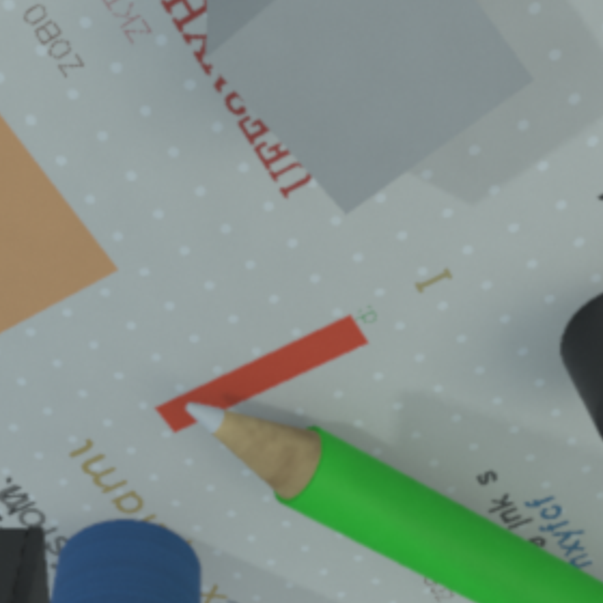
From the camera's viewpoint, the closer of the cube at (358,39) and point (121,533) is the cube at (358,39).
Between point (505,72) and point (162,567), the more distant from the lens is point (162,567).
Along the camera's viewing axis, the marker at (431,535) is 202 mm out.
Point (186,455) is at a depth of 207 mm.
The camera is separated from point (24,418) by 198 mm.
